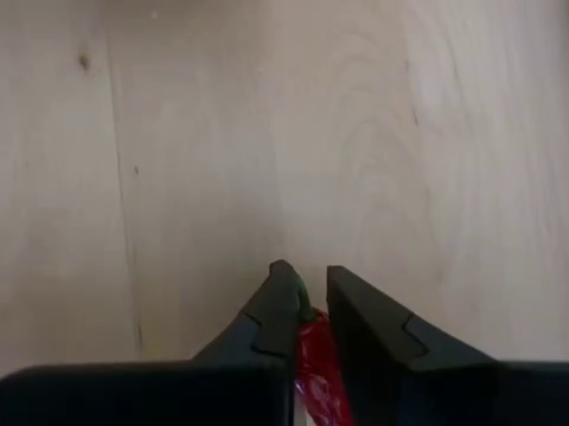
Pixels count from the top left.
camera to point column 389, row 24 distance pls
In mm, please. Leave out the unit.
127
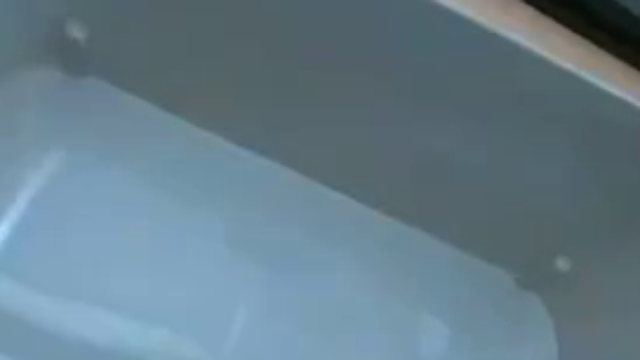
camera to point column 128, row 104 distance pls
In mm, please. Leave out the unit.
216
